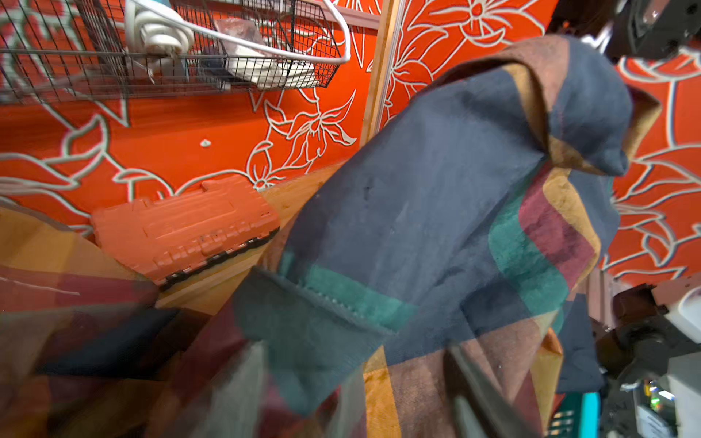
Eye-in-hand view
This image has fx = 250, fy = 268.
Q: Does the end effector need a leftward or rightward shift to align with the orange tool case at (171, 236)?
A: left
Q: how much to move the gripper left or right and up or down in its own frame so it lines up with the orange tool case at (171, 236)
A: left 31.1 cm, then down 13.5 cm
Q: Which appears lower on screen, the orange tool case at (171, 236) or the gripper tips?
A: the gripper tips
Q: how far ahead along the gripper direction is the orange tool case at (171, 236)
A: 29.3 cm
